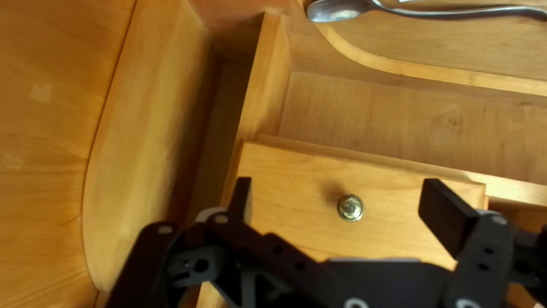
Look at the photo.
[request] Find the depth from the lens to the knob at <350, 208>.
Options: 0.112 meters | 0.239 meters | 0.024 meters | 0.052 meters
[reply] 0.239 meters
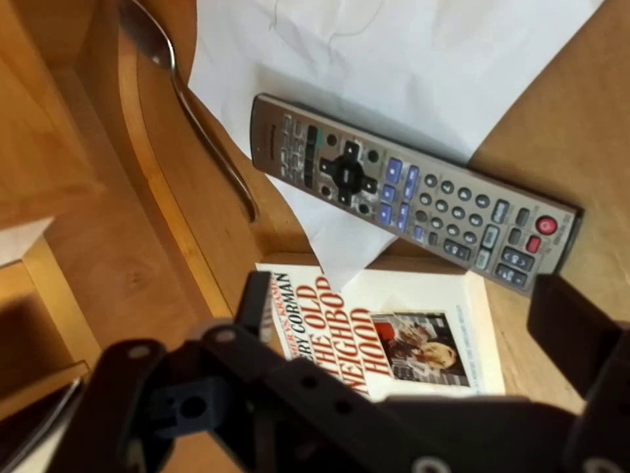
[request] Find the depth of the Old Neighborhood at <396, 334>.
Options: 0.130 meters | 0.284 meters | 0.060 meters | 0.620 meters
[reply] 0.284 meters
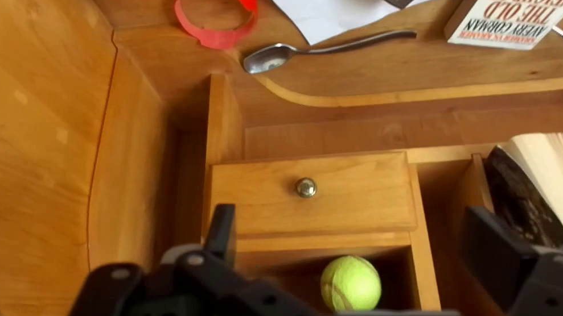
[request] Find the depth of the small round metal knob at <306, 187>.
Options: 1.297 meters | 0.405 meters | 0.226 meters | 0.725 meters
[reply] 0.405 meters
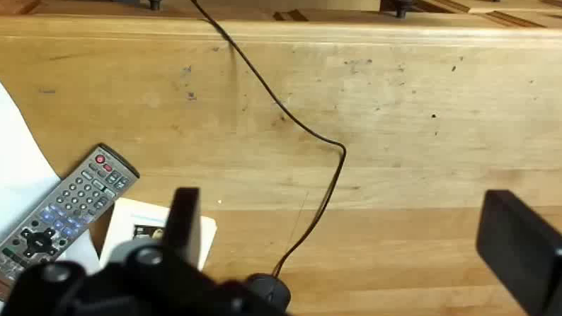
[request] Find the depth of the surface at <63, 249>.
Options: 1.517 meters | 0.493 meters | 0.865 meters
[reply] 0.493 meters
